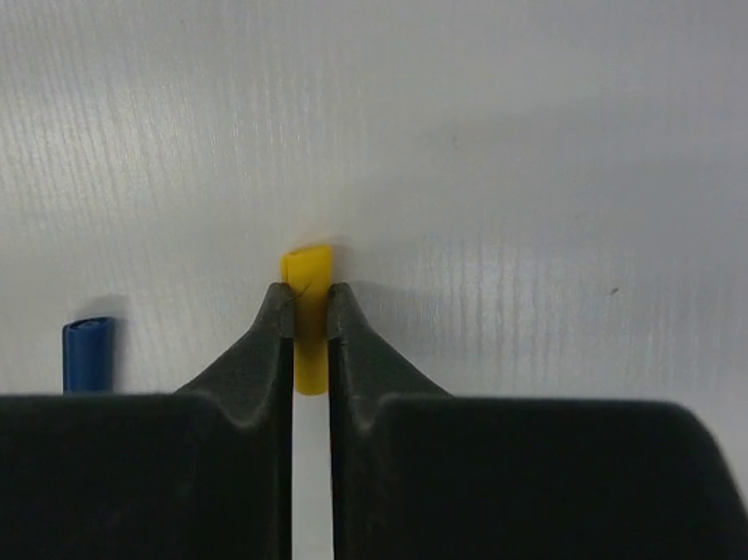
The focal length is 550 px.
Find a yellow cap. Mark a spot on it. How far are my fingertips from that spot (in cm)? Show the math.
Where the fingertips would meet: at (312, 296), depth ~ 15.0 cm
Yellow cap: at (308, 270), depth ~ 14.1 cm
Ahead = object depth - fingertip depth = 14.1 - 15.0 = -0.9 cm
Right of the fingertips ~ -0.1 cm
Down from the fingertips ~ -0.7 cm
Total distance = sqrt(ahead**2 + right**2 + down**2) = sqrt((-0.9)**2 + (-0.1)**2 + (-0.7)**2) = 1.1 cm
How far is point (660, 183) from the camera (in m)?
0.139
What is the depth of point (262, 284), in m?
0.151
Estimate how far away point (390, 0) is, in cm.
13.1
